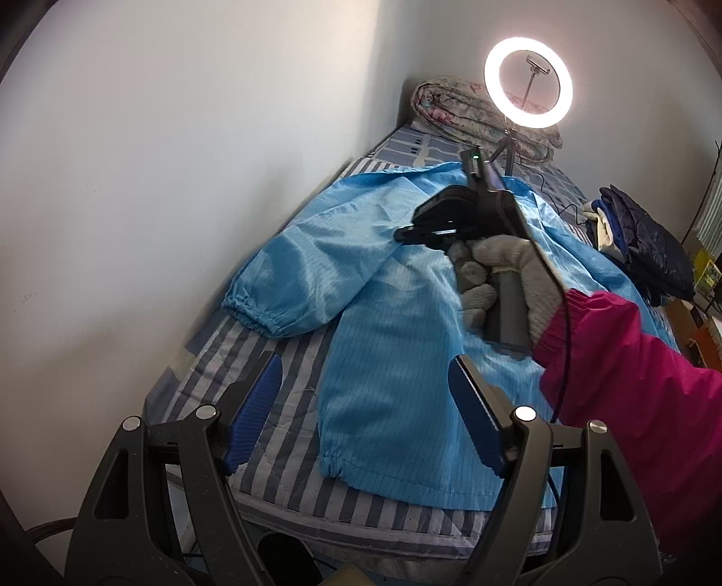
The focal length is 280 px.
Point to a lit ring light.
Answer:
[528,84]

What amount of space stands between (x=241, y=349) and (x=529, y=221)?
608mm

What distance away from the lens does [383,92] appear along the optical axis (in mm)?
784

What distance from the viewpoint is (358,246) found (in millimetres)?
374

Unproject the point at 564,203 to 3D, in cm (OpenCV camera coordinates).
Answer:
(77.5, -30.5, 82.9)

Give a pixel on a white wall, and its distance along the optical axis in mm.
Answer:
[180, 180], 211 mm

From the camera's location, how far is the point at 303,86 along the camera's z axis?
354 mm

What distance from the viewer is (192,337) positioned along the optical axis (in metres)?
0.294

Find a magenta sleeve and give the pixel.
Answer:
(631,359)

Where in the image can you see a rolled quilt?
[451, 112]

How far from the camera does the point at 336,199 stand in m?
0.501

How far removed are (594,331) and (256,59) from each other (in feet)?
1.349

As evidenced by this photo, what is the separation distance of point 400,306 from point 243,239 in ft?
0.767

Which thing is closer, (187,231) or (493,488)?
(493,488)

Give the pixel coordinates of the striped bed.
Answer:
(252,355)

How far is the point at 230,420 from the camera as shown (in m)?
0.065

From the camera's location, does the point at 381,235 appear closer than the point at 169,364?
No

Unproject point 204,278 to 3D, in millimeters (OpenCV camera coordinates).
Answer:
(-193, -4, 298)

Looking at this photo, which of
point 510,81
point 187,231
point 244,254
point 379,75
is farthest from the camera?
point 379,75

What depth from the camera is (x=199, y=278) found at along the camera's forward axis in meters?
0.288

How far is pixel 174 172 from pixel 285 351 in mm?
211

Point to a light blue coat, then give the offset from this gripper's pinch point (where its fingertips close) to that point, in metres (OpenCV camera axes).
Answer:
[396,359], offset (0.034, 0.044, 0.140)

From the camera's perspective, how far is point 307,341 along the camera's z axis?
0.285 m
